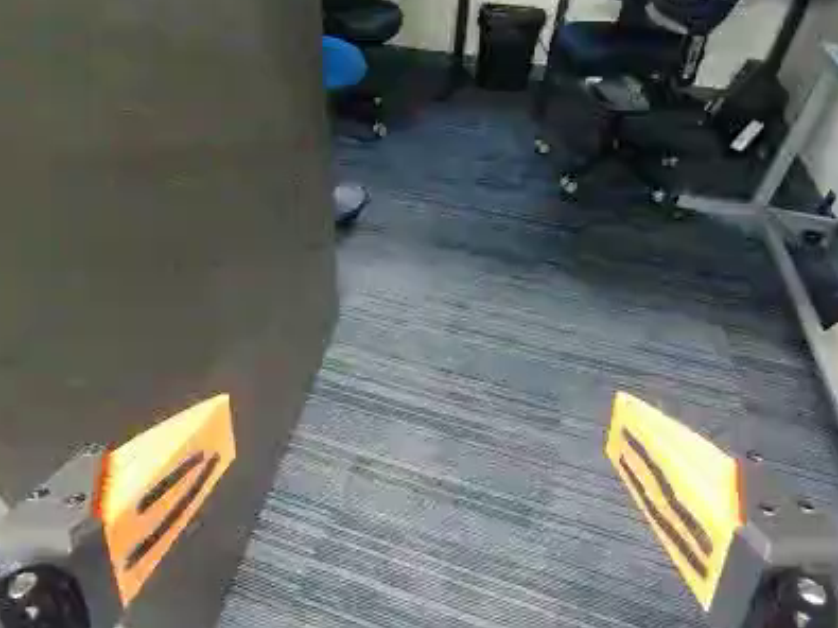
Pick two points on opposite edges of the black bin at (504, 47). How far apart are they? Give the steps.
True span ≈ 31.4 cm
Endpoints: (479, 45), (534, 50)
Apparent span = √((534 − 479)² + (50 − 45)²) = 55 px
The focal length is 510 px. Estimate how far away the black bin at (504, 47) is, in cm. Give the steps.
Distance = focal length × true span ÷ apparent span = 510 × 31.4 ÷ 55 = 291.2 cm
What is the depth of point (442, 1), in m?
3.03
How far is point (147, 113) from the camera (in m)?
0.51
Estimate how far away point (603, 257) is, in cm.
174.4
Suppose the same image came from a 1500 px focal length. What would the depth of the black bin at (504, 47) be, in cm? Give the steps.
Distance = focal length × true span ÷ apparent span = 1500 × 31.4 ÷ 55 = 856.4 cm
